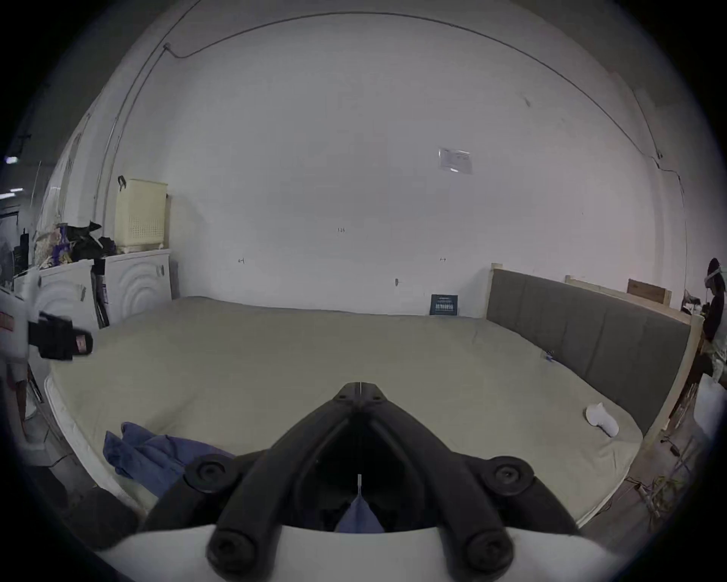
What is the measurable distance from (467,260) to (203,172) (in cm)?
190.2

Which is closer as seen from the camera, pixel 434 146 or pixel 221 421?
pixel 221 421

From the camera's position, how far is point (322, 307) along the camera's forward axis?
127.5cm

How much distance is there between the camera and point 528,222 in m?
1.16

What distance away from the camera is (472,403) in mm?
454

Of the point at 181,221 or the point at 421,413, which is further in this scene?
the point at 181,221

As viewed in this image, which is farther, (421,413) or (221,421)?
(421,413)

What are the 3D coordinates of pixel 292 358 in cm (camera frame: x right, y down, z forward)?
(-22.8, 21.5, 64.8)

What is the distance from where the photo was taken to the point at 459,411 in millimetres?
431

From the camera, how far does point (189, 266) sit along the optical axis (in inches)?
48.59

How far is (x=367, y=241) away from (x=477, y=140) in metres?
1.02

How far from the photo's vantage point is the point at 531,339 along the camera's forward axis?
2.385ft

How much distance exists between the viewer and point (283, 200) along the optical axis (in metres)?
1.16

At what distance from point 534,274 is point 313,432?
5.630 ft

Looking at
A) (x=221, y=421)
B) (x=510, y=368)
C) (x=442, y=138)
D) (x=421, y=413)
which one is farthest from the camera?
(x=442, y=138)

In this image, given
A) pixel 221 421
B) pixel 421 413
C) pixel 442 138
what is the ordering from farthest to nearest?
pixel 442 138
pixel 421 413
pixel 221 421

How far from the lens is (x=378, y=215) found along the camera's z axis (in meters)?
1.18

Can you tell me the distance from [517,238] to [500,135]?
750 mm

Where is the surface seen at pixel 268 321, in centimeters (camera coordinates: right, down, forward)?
(-45.7, 14.4, 96.9)

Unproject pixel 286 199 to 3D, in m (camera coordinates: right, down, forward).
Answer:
(-0.458, -0.550, 1.156)

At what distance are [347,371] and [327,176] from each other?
1058 mm

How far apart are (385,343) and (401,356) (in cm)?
11.2

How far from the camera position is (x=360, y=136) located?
107.8 centimetres
